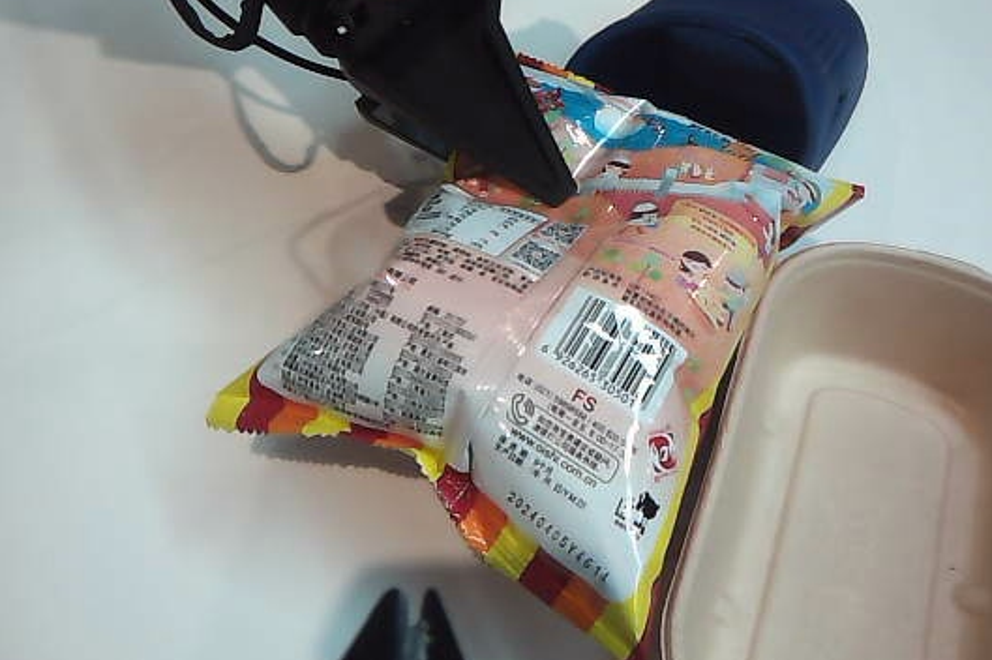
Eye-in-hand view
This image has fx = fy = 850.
Query: Estimate the distance from the fingertips to the bag at x=569, y=342. Use centimetres. Leave out the unit.
Result: 13
Query: Tell me the gap between the fingertips and the box at x=869, y=490. Use centimetres. Leave out the unit.
Result: 24
